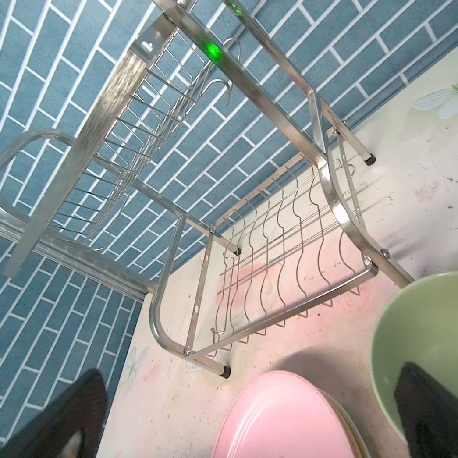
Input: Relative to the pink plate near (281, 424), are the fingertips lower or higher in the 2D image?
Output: Higher.
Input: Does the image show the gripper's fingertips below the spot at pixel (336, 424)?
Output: No.
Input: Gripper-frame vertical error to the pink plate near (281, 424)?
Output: Down by 25.9 centimetres.
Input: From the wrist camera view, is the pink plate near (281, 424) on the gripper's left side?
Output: No.
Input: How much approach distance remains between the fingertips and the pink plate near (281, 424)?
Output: 13.3 centimetres.
